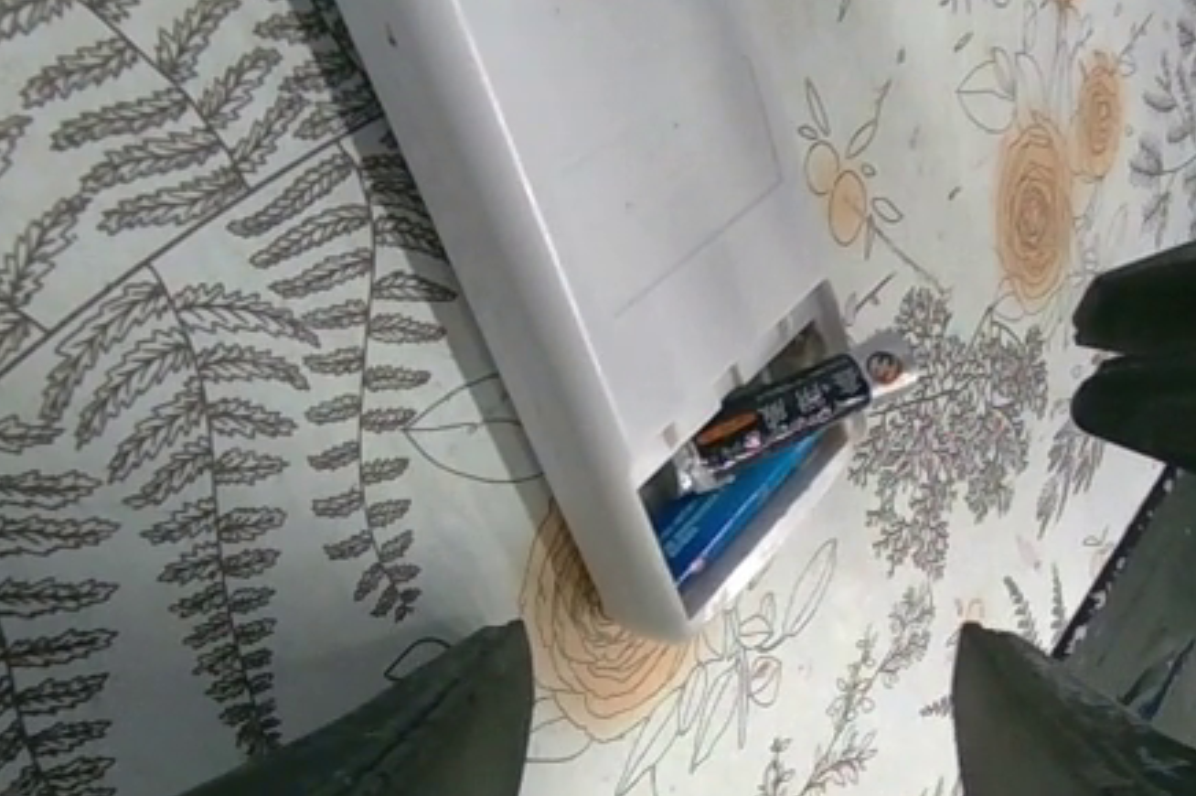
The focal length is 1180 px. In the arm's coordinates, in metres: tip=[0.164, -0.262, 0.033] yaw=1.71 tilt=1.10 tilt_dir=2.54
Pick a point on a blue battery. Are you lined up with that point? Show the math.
Blue battery: pixel (742, 517)
Going straight down, the gripper lands at: (647, 639)
Gap right in the picture ≈ 0.019 m
Gap up in the picture ≈ 0.013 m
Picture right, in the arm's axes = (cos(yaw), sin(yaw)) = (cos(1.71), sin(1.71)) = (-0.139, 0.990)
Picture up, in the arm's axes = (-sin(yaw), cos(yaw)) = (-0.990, -0.139)
Move = gap right · picture right + gap up · picture up = 0.019 · (-0.139, 0.990) + 0.013 · (-0.990, -0.139) = (-0.016, 0.017) m
Target = tip + move = (0.164, -0.262) + (-0.016, 0.017) = (0.148, -0.245) m
Distance to move = √((-0.016)² + 0.017²) = 0.023 m
Lined up (within 0.02 m)? 0.023 ≥ 0.02, so no
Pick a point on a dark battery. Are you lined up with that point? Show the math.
Dark battery: pixel (794, 402)
Going straight down, the gripper lands at: (647, 639)
Gap right in the picture ≈ 0.022 m
Gap up in the picture ≈ 0.030 m
Picture right, in the arm's axes = (cos(yaw), sin(yaw)) = (cos(1.71), sin(1.71)) = (-0.139, 0.990)
Picture up, in the arm's axes = (-sin(yaw), cos(yaw)) = (-0.990, -0.139)
Move = gap right · picture right + gap up · picture up = 0.022 · (-0.139, 0.990) + 0.030 · (-0.990, -0.139) = (-0.033, 0.018) m
Target = tip + move = (0.164, -0.262) + (-0.033, 0.018) = (0.131, -0.244) m
Distance to move = √((-0.033)² + 0.018²) = 0.038 m
Lined up (within 0.02 m)? 0.038 ≥ 0.02, so no
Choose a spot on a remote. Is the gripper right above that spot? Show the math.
Remote: pixel (585, 144)
Going straight down, the gripper lands at: (647, 639)
Gap right in the picture ≈ -0.018 m
Gap up in the picture ≈ 0.061 m
Picture right, in the arm's axes = (cos(yaw), sin(yaw)) = (cos(1.71), sin(1.71)) = (-0.139, 0.990)
Picture up, in the arm's axes = (-sin(yaw), cos(yaw)) = (-0.990, -0.139)
Move = gap right · picture right + gap up · picture up = -0.018 · (-0.139, 0.990) + 0.061 · (-0.990, -0.139) = (-0.058, -0.026) m
Target = tip + move = (0.164, -0.262) + (-0.058, -0.026) = (0.106, -0.288) m
Distance to move = √((-0.058)² + (-0.026)²) = 0.064 m
Lined up (within 0.02 m)? 0.064 ≥ 0.02, so no
